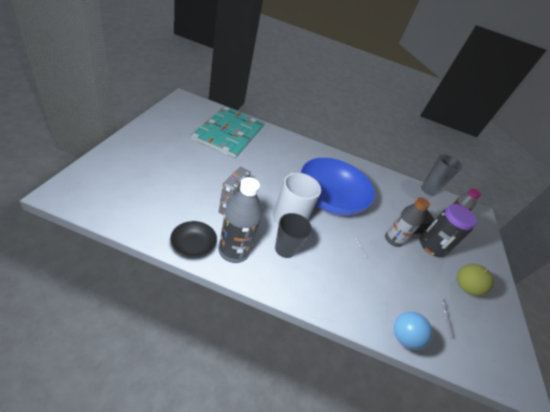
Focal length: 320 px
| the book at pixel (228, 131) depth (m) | 0.931 |
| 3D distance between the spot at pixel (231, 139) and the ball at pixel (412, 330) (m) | 0.646 |
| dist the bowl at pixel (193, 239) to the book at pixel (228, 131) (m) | 0.395 |
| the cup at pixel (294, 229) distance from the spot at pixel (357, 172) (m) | 0.294 |
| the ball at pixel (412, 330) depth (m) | 0.563 |
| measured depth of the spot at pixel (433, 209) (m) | 0.926 |
